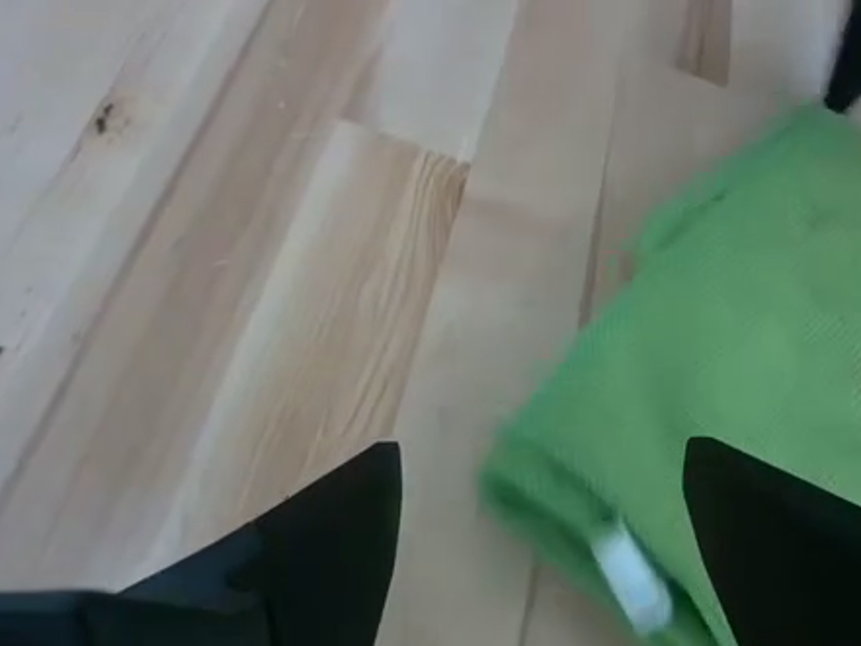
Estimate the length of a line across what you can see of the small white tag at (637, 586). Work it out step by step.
True size: about 2.5 cm
Opposite edges: (606, 535), (662, 627)
Size in the image = sqrt((662 - 606)^2 + (627 - 535)^2) = 108 px
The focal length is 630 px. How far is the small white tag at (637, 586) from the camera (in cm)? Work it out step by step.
Depth = focal length * true size / size in the image = 630 * 2.5 / 108 = 14.6 cm
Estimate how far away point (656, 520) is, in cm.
15.6
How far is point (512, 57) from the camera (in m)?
0.221
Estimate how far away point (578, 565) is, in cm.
15.7
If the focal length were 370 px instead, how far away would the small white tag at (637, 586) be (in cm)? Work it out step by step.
Depth = focal length * true size / size in the image = 370 * 2.5 / 108 = 8.6 cm
